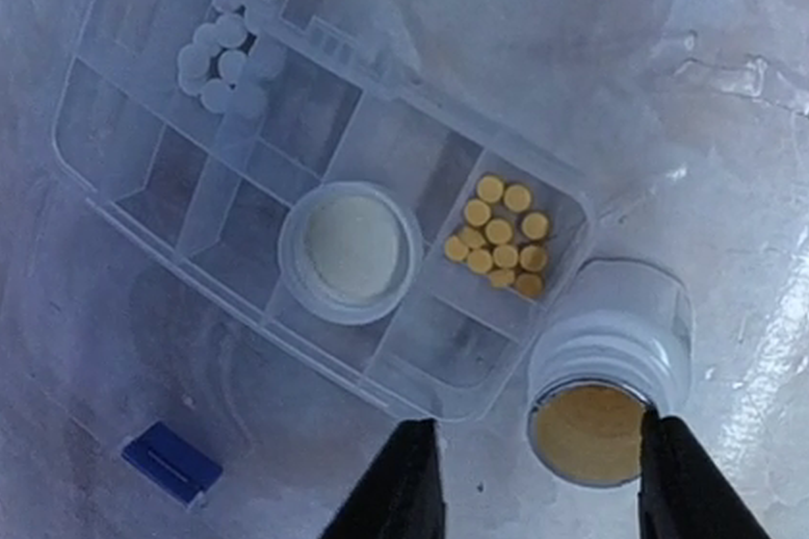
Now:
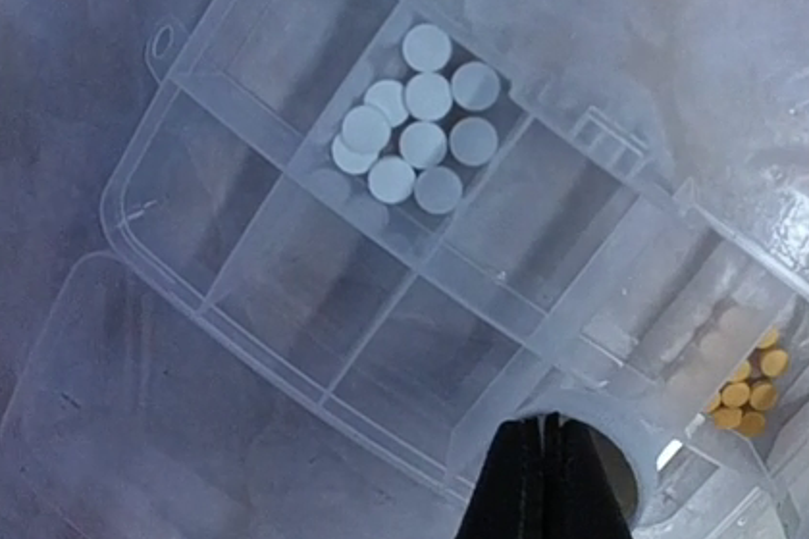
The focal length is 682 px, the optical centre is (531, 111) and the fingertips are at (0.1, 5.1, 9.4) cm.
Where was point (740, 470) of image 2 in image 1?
[526, 334]
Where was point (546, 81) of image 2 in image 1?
[312, 6]
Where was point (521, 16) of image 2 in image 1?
out of view
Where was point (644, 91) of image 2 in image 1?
[387, 1]
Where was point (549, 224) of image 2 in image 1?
[330, 116]
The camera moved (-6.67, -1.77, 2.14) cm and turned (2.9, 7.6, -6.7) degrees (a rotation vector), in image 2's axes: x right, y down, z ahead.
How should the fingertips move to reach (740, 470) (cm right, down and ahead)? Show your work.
In image 1: (526, 334)
Lens distortion: too large to triangulate
Estimated depth ≈ 12.3 cm
Right of the camera ≈ 4.3 cm
Down from the camera ≈ 7.4 cm
From the fingertips = (right, down, depth) − fingertips = (4.3, 7.4, 12.3) − (0.1, 5.1, 9.4) = (4.2, 2.3, 2.9) cm
Between the fingers? no
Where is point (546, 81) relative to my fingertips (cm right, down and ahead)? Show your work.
In image 1: (312, 6)
Lens distortion: small
Corrected for the turn = (312, 6) rotated by (-2.9, -7.6, 6.7) degrees = (222, 5)
Disparity in x = 222 − 546 = -324 px
Pixels from centre = 222 − 531 = -309 px
Depth = (focal length × move right − pixels from centre × move ahead) / disparity = (682 × (-6.67) − (-309) × 2.14) / (-324) = (-4548.94 − (-661.26)) / (-324) = -3887.68 / (-324) = 12.0 cm
Right of the camera = (x − centre x) × depth / focal length = (546 − 531) × 12.0 / 682 = 0.3 cm
Down from the camera = (y − centre y) × depth / focal length = (81 − 111) × 12.0 / 682 = -0.5 cm
From the fingertips = (right, down, depth) − fingertips = (0.3, -0.5, 12.0) − (0.1, 5.1, 9.4) = (0.2, -5.6, 2.6) cm
Between the fingers? no
